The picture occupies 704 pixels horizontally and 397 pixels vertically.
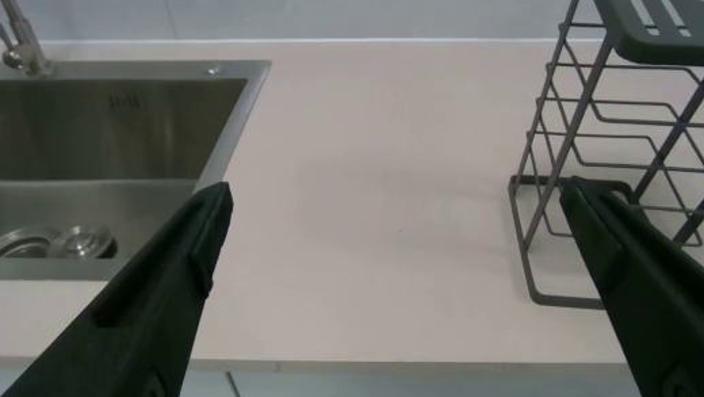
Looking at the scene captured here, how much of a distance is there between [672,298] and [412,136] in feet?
1.432

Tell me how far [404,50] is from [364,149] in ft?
0.910

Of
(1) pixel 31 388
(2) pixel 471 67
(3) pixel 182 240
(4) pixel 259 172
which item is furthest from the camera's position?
(2) pixel 471 67

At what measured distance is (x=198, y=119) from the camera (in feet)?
2.139

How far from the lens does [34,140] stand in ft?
2.234

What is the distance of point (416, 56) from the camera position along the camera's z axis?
676 millimetres

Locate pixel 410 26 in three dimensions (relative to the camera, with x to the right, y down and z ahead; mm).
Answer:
(96, -276, 726)

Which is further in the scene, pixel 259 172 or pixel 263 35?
pixel 263 35

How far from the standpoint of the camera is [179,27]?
2.400 ft

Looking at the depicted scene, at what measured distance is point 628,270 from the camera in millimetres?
96

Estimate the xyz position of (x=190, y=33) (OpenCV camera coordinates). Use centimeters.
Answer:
(-25.9, -26.5, 73.7)

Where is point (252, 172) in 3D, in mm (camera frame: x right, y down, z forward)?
(-102, -26, 464)

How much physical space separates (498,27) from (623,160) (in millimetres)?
354

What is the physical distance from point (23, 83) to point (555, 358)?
73.9 cm

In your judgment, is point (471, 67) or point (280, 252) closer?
point (280, 252)

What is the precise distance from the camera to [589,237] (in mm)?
113

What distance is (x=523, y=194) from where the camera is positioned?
423 mm

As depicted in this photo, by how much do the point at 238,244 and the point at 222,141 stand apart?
0.539 feet

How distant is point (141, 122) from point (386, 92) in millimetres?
359

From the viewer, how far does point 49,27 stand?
73.7 cm

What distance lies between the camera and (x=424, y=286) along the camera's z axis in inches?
13.71

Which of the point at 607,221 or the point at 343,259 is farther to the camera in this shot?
the point at 343,259

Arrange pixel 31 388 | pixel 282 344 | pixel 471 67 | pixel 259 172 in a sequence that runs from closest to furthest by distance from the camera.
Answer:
1. pixel 31 388
2. pixel 282 344
3. pixel 259 172
4. pixel 471 67
